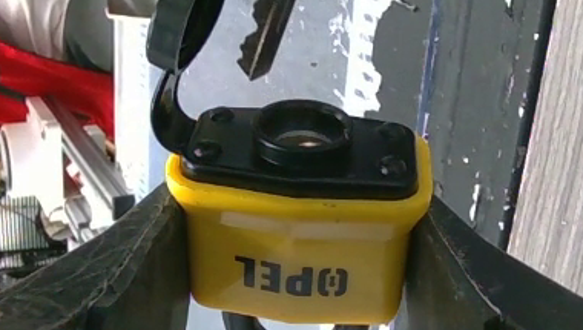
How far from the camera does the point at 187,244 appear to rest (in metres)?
0.128

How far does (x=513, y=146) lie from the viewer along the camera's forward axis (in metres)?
0.287

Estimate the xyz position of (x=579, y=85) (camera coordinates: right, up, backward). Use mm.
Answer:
(113, 31, -254)

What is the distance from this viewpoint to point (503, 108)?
0.945 ft

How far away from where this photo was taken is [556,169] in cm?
27.0

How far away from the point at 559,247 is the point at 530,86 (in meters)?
0.068

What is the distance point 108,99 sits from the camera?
42.71 inches

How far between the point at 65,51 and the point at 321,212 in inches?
38.83

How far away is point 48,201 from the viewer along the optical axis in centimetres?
100.0

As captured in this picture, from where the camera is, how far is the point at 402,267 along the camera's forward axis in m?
0.127

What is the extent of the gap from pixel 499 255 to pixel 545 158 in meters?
0.189

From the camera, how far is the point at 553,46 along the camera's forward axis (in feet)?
0.858

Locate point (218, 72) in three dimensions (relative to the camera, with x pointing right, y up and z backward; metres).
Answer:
(-0.058, 0.075, -0.533)

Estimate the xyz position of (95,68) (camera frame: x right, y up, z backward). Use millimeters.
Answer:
(-297, 148, -1013)

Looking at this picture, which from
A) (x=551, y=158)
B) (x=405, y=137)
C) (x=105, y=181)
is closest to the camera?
(x=405, y=137)

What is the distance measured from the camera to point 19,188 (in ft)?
3.228

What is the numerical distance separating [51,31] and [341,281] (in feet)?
3.194

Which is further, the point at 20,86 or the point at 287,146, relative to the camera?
the point at 20,86

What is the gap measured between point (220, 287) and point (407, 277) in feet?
0.120

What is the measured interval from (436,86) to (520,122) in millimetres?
54

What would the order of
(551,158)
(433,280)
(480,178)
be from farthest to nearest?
(480,178) > (551,158) > (433,280)

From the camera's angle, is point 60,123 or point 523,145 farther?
point 60,123

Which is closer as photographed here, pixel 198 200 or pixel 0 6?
pixel 198 200
